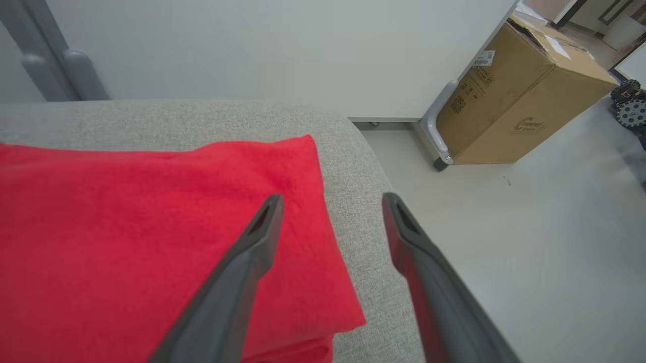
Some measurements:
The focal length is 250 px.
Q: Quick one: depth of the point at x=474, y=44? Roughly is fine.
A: 66 cm
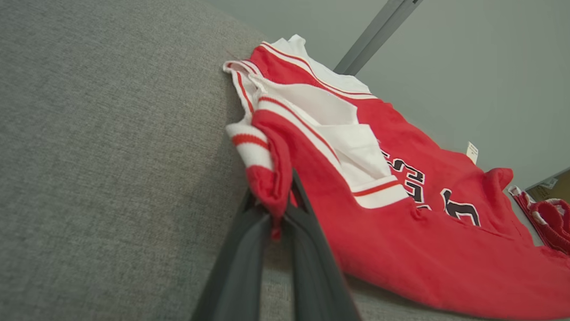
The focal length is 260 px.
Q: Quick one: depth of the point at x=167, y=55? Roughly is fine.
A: 17 cm
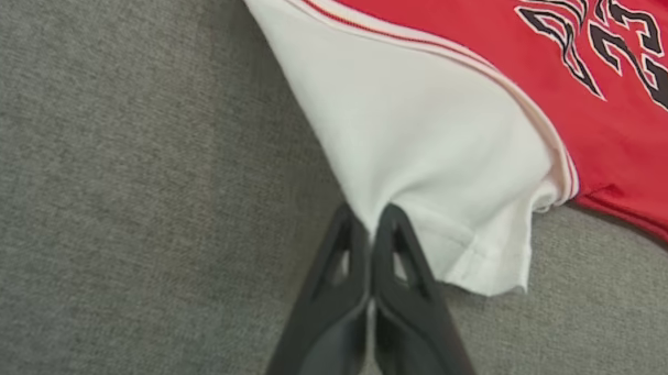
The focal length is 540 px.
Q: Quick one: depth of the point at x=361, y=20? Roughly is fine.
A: 18 cm
